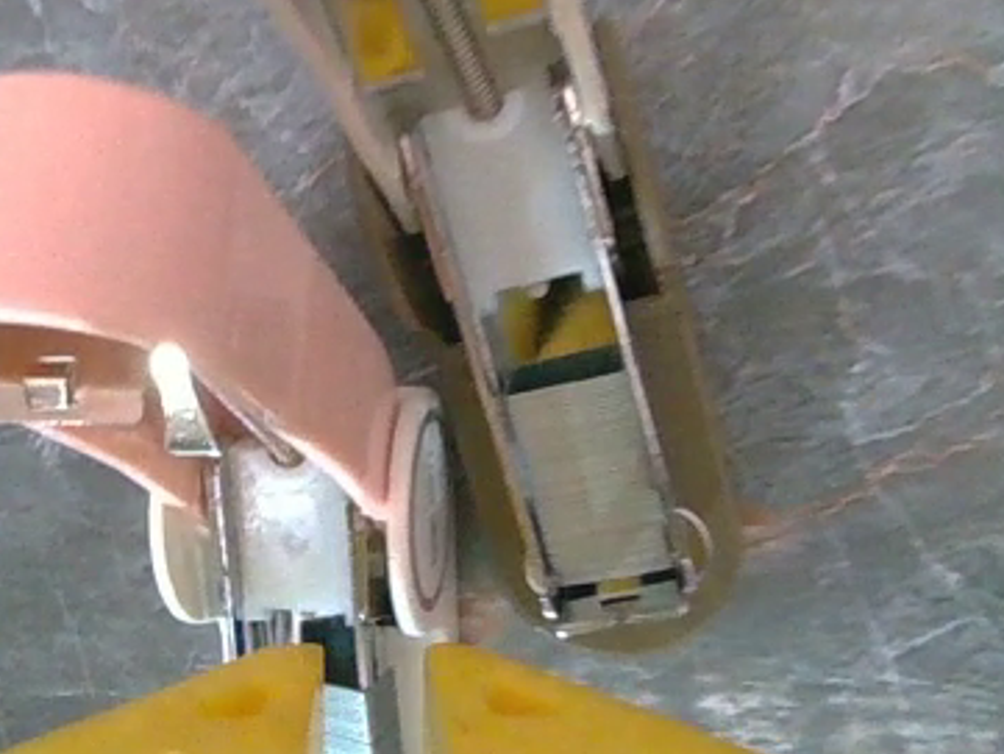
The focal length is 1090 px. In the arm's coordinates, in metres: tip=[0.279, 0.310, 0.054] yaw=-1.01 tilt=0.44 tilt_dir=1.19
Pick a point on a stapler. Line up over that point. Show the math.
Stapler: pixel (546, 187)
Spot straight below the gripper: (438, 599)
Gap right in the image ≈ 0.012 m
Gap up in the image ≈ 0.043 m
Image right, in the arm's axes = (cos(yaw), sin(yaw)) = (cos(-1.01), sin(-1.01)) = (0.532, -0.847)
Image up, in the arm's axes = (-sin(yaw), cos(yaw)) = (0.847, 0.532)
Move = gap right × image right + gap up × image up = 0.012 × (0.532, -0.847) + 0.043 × (0.847, 0.532) = (0.043, 0.013) m
Goal = tip + move = (0.279, 0.310) + (0.043, 0.013) = (0.322, 0.323) m
Length of the move = √(0.043² + 0.013²) = 0.045 m
Already lined up (within 0.02 m)? 0.045 ≥ 0.02, so no
